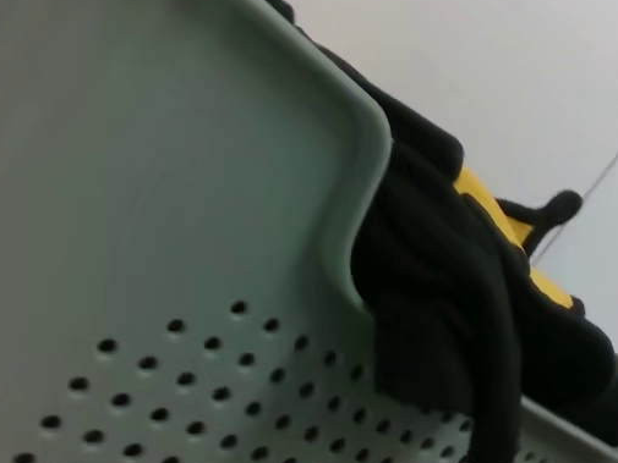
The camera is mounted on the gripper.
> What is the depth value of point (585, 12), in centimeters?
54.4 cm
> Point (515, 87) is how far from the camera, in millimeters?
556 mm
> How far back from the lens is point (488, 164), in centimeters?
58.3 cm
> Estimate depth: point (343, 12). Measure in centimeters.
48.9 cm
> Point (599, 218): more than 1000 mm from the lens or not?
No
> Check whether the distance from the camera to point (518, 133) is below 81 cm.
Yes
